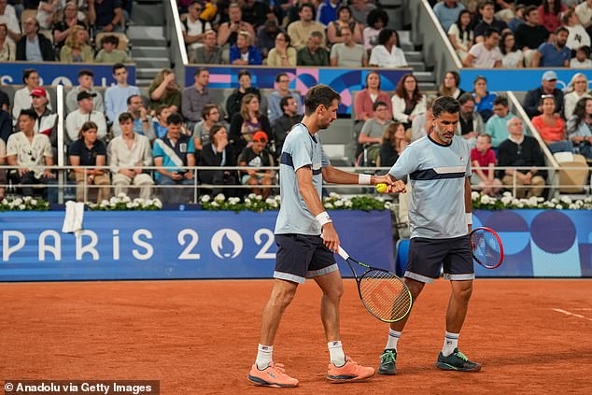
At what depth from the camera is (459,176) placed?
845 centimetres

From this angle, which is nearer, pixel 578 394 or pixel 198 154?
pixel 578 394

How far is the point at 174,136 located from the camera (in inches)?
687

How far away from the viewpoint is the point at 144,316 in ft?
39.3

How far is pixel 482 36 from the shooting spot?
22641 mm

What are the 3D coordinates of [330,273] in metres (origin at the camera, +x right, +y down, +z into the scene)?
(0.27, 0.61, 7.87)

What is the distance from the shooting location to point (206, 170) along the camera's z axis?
17.0 metres

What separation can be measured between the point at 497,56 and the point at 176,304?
11933 mm

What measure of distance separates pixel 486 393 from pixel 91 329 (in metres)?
5.04

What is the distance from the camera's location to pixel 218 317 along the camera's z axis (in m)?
11.8

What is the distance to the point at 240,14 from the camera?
21.9m

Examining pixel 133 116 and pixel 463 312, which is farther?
pixel 133 116

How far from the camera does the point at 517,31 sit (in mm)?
23516

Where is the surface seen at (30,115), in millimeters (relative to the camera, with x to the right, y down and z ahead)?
(-4574, -1415, 16891)

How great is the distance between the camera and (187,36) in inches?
856

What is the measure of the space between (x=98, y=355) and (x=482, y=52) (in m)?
15.3

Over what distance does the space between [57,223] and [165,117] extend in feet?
10.1

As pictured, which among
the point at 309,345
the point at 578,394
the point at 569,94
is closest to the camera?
the point at 578,394

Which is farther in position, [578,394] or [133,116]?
[133,116]

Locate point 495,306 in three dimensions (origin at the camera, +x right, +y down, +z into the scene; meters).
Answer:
(2.65, 1.45, 13.03)

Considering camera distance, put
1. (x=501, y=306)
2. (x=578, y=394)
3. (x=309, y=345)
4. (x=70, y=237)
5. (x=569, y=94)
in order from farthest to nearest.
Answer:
(x=569, y=94) > (x=70, y=237) > (x=501, y=306) > (x=309, y=345) > (x=578, y=394)

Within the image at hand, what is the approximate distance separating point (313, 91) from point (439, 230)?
5.48 feet

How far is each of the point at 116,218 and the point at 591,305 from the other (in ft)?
25.5
